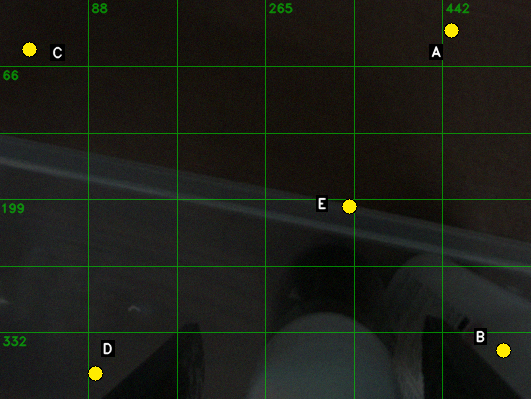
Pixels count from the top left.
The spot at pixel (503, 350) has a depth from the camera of 0.10 m.
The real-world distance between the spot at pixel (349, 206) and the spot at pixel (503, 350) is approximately 0.11 m.
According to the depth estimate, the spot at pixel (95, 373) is 0.21 m from the camera.
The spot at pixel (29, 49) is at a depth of 0.21 m.
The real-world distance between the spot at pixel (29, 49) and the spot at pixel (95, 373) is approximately 0.16 m.
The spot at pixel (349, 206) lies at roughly 0.19 m from the camera.
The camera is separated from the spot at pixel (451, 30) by 0.19 m.
